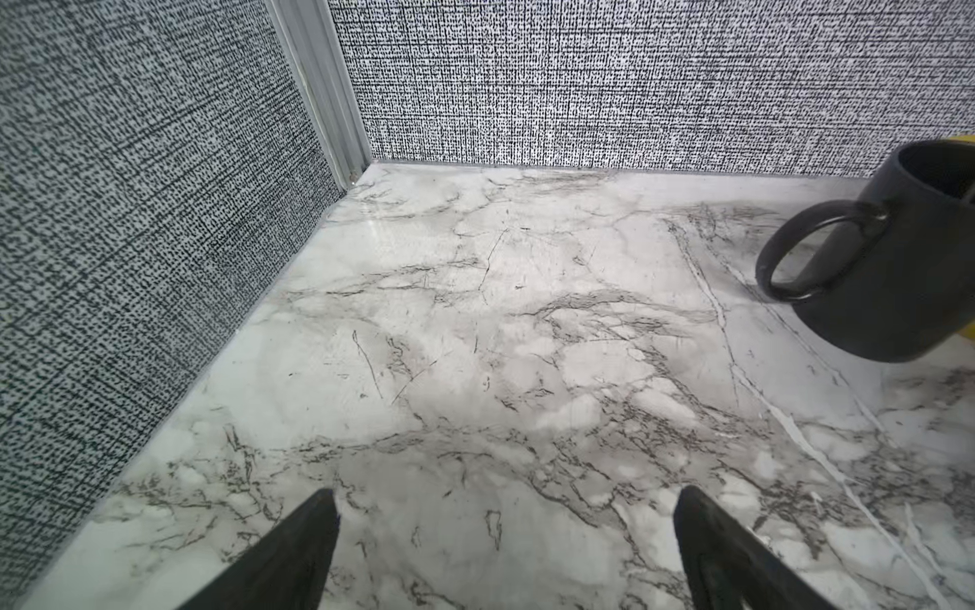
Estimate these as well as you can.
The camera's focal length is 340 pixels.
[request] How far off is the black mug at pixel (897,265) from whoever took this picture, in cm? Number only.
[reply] 17.9
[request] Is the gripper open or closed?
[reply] The gripper is open.
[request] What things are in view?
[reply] Dark mug, marble-patterned surface, grey woven panels, gripper fingers, bit of something yellow
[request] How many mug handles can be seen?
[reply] There is one mug handle in view.
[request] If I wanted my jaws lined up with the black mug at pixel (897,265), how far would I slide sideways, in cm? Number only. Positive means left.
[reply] -21.0
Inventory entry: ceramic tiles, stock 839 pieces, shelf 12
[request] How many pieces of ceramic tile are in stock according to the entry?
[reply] The entry lists 839 pieces in stock.
